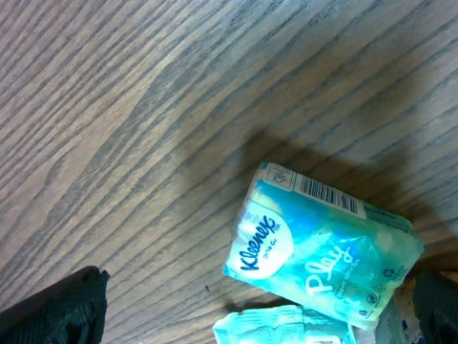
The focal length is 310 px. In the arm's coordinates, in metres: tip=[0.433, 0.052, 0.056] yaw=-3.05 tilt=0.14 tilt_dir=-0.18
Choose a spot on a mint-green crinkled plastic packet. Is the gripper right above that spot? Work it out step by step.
Mint-green crinkled plastic packet: at (323, 249)
Going straight down, the gripper lands at: (278, 224)
Error right in the image ≈ 0.019 m
Error up in the image ≈ -0.010 m
Image right, in the arm's axes = (cos(yaw), sin(yaw)) = (cos(-3.05), sin(-3.05)) = (-0.996, -0.091)
Image up, in the arm's axes = (-sin(yaw), cos(yaw)) = (0.091, -0.996)
Move = error right · image right + error up · image up = 0.019 · (-0.996, -0.091) + (-0.010) · (0.091, -0.996) = (-0.020, 0.008) m
New position = tip + move = (0.433, 0.052) + (-0.020, 0.008) = (0.413, 0.060) m
Length of the move = √((-0.020)² + 0.008²) = 0.022 m
Lined up (within 0.02 m)? 0.022 ≥ 0.02, so no
